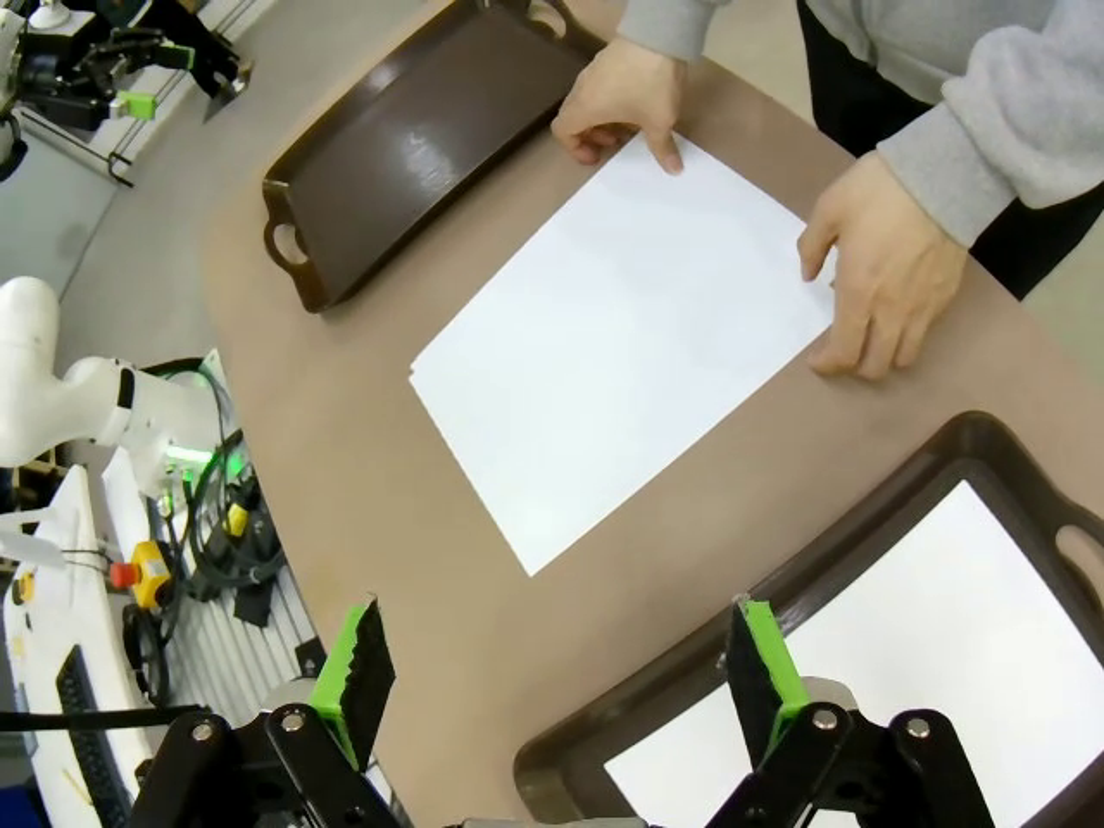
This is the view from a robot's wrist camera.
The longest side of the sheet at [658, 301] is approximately 318 millimetres.
